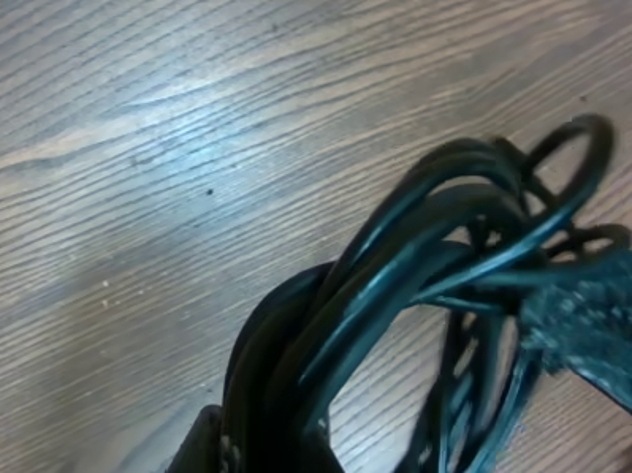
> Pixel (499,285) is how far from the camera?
I'd say 11.6 cm.
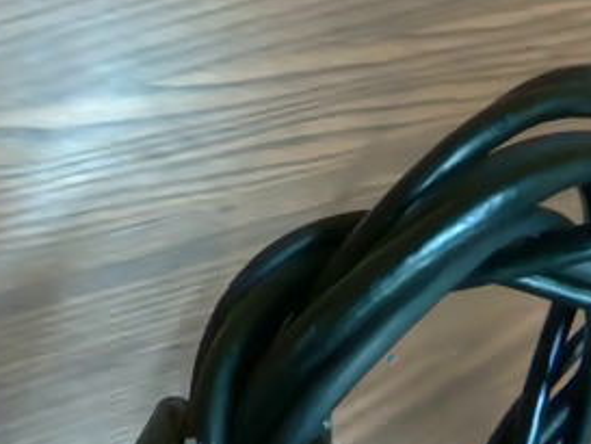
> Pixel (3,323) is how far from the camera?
I'd say 28.4 cm.
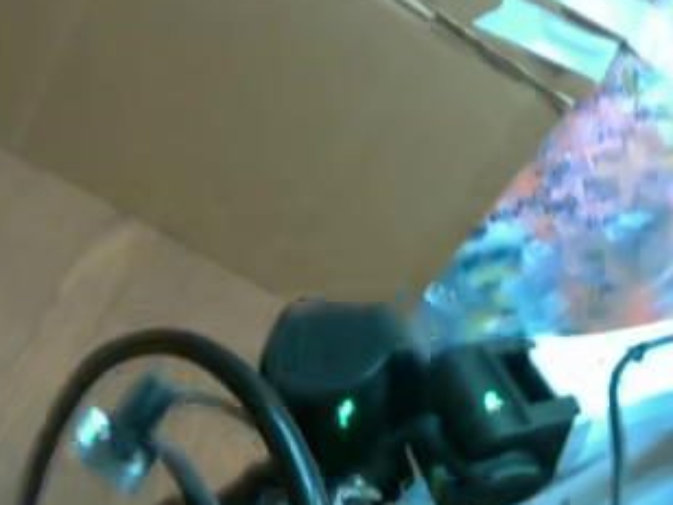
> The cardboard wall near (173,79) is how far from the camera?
I'd say 91.0 cm.
